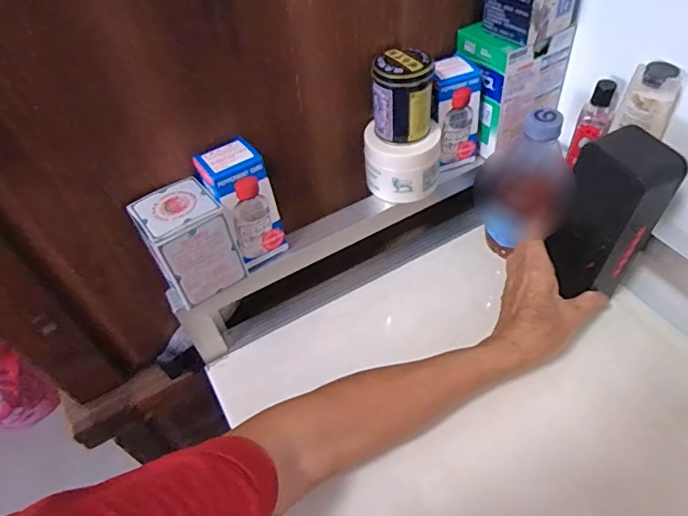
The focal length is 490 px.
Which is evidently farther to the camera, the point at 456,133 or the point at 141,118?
the point at 456,133

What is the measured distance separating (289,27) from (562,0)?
22.5 centimetres

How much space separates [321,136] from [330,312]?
175mm

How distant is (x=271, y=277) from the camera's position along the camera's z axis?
442 mm

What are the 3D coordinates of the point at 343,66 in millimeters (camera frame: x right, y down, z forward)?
(0, -161, 417)

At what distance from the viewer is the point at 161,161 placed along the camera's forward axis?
383mm

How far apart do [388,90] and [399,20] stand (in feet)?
0.21

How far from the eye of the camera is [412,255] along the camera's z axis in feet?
1.76

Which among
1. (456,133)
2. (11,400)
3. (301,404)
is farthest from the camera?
(11,400)

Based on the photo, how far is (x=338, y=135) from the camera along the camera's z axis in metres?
0.46

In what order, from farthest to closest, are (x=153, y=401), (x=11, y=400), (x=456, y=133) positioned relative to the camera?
(x=11, y=400) > (x=153, y=401) > (x=456, y=133)

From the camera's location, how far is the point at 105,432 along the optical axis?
0.52 meters

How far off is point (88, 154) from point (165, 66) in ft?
0.27

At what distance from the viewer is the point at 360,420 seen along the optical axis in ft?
1.18

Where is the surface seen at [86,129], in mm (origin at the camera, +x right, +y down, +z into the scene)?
(-177, -88, 345)

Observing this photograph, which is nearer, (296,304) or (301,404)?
(301,404)

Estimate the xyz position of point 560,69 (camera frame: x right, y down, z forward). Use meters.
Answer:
(0.201, -0.175, 0.456)

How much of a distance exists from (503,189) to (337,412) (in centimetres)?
27.7

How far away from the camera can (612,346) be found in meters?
0.46

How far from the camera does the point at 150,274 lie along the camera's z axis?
45.0cm

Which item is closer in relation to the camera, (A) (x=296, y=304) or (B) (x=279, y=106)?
(B) (x=279, y=106)

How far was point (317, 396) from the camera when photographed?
14.28 inches

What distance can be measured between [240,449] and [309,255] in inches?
7.51
